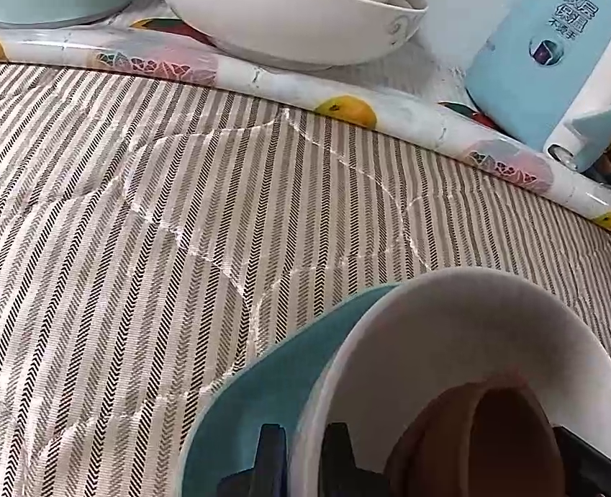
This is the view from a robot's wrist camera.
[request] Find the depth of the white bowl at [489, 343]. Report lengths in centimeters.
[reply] 13.4 cm
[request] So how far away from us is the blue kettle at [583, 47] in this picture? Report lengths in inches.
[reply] 10.5 in
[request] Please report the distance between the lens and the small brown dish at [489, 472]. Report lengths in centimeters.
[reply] 11.3 cm
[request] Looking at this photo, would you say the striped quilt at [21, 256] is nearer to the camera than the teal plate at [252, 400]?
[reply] no
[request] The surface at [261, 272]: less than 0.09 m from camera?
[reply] no
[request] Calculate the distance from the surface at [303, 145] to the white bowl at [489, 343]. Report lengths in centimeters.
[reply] 16.3 cm
